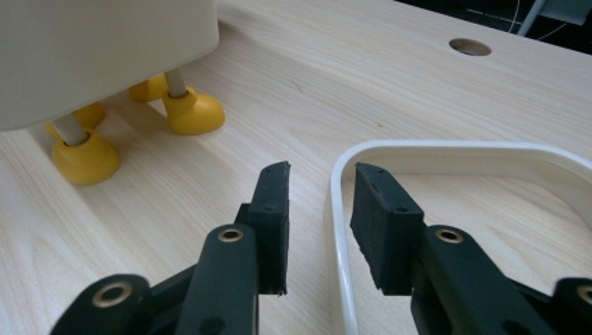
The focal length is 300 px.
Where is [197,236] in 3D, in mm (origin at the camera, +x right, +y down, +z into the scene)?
(-58, 41, 180)

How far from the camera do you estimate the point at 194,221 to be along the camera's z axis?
0.188 metres

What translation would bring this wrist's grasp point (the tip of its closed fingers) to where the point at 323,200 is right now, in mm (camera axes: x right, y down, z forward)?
(10, 13, 89)

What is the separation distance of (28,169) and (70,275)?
0.334 feet

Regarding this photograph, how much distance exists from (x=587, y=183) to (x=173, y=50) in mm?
265

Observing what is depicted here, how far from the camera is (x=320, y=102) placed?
27.9 centimetres

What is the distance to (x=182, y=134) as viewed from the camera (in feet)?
0.794

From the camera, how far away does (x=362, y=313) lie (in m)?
0.153

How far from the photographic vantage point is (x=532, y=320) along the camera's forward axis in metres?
0.047

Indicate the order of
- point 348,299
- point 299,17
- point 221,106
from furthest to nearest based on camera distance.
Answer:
point 299,17, point 221,106, point 348,299

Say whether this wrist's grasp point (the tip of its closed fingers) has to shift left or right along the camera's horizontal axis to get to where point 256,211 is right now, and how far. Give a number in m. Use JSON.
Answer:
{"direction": "left", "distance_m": 0.019}

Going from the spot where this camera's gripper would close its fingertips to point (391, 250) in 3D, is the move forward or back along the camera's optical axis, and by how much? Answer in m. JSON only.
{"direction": "back", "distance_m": 0.036}

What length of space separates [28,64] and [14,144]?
0.151 m

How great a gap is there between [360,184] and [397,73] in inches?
10.42

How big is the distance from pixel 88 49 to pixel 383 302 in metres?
0.188

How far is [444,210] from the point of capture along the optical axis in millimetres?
199

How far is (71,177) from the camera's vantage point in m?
0.200

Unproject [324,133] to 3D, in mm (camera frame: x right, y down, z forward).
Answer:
(25, -29, 249)

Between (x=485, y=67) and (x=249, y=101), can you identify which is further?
(x=485, y=67)

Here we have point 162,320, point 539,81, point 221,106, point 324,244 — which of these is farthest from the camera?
point 539,81

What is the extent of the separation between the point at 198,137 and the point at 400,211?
197 millimetres

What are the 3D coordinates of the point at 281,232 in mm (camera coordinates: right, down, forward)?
(-3, 16, 76)

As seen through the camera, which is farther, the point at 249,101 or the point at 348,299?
the point at 249,101

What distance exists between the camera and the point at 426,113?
273 mm

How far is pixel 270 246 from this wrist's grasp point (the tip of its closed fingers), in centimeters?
4.1

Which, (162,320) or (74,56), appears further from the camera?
(74,56)

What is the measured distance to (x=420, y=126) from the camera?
0.853 ft
